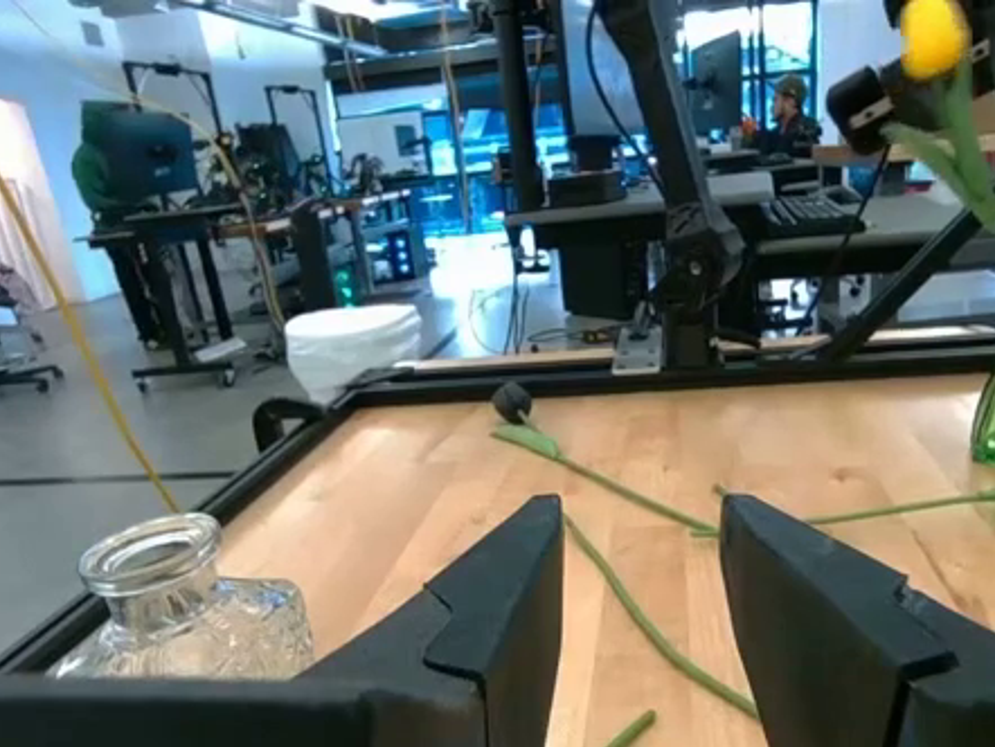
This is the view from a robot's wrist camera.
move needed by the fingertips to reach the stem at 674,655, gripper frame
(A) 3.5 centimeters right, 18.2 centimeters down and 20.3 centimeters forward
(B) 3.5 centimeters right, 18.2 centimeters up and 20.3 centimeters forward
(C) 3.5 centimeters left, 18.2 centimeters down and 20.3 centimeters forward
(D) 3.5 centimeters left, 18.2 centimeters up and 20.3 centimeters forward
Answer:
(A)
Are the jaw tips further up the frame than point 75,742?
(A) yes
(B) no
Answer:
(A)
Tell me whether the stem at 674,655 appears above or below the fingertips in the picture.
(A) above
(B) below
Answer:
(B)
